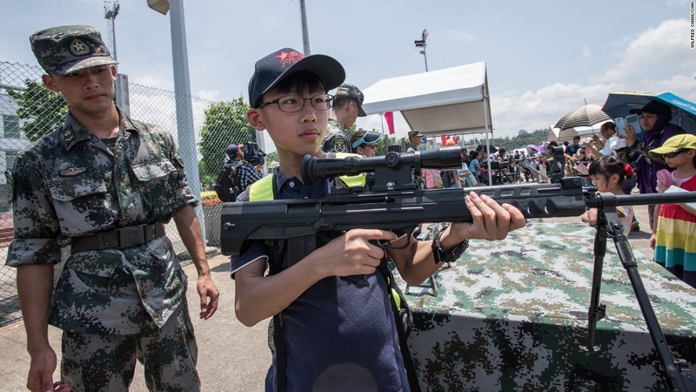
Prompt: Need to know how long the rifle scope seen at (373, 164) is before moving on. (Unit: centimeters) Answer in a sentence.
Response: End to end, the rifle scope seen at (373, 164) spans about 34.4 centimeters.

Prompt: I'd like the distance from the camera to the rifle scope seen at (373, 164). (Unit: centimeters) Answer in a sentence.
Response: From where the picture was taken, the rifle scope seen at (373, 164) is about 94.5 centimeters away.

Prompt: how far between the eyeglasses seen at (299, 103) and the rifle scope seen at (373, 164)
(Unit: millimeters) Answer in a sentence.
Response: From the eyeglasses seen at (299, 103) to the rifle scope seen at (373, 164) it is 223 millimeters.

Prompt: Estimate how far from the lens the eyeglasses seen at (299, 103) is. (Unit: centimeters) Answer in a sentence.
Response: Relative to the camera, the eyeglasses seen at (299, 103) sits at a depth of 98.1 centimeters.

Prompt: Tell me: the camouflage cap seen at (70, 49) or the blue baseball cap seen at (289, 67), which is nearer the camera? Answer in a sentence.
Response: Looking at the camouflage cap seen at (70, 49) and the blue baseball cap seen at (289, 67), what sits nearer the lens is the blue baseball cap.

